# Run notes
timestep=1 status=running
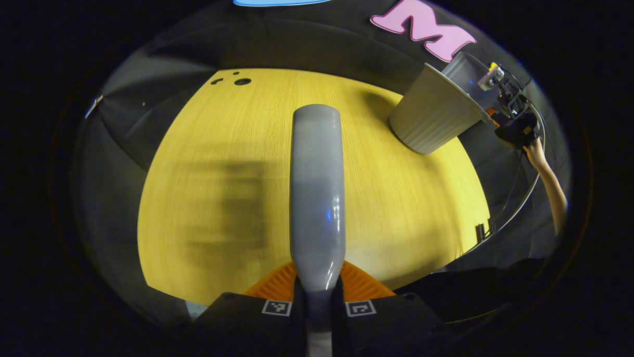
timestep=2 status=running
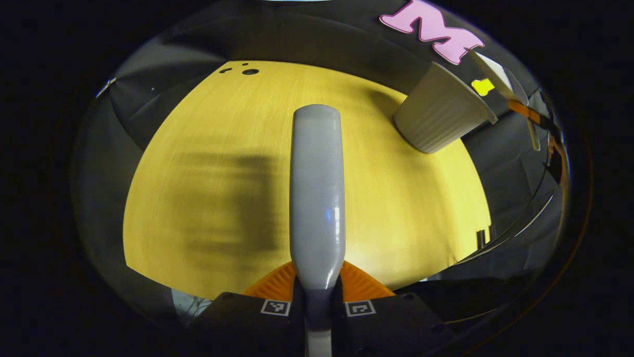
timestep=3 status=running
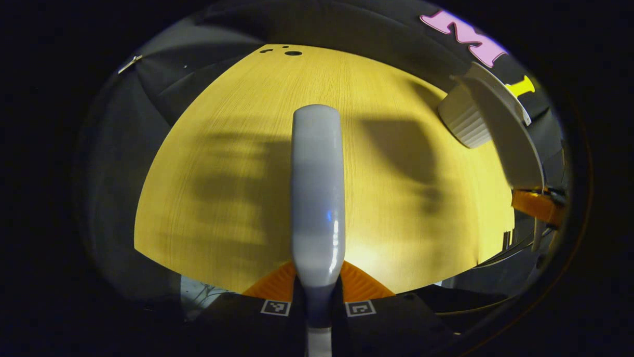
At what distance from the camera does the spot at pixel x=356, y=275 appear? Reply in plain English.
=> The estimated depth of the spot at pixel x=356, y=275 from the camera is 9.9 cm.
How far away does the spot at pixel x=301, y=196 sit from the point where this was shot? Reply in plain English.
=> From the viewpoint of this photo, the spot at pixel x=301, y=196 is 10.7 cm away.
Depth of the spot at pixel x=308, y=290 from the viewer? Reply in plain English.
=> From where the picture was taken, the spot at pixel x=308, y=290 is about 8.8 cm away.
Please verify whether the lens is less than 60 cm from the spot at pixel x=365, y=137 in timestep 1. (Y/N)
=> Y
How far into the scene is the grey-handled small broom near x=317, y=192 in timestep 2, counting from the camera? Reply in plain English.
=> The grey-handled small broom near x=317, y=192 in timestep 2 sits 11.1 cm from the camera.
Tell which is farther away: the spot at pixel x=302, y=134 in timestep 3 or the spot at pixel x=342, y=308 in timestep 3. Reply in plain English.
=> In terms of distance to the camera, between the spot at pixel x=302, y=134 in timestep 3 and the spot at pixel x=342, y=308 in timestep 3 the larger belongs to the spot at pixel x=302, y=134 in timestep 3.
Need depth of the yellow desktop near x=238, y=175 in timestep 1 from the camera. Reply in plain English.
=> Relative to the camera, the yellow desktop near x=238, y=175 in timestep 1 sits at a depth of 28.1 cm.
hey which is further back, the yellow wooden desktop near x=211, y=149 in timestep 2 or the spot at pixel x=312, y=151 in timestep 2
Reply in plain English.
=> Comparing the spot at pixel x=312, y=151 in timestep 2 and the yellow wooden desktop near x=211, y=149 in timestep 2, the more distant object is the yellow wooden desktop near x=211, y=149 in timestep 2.
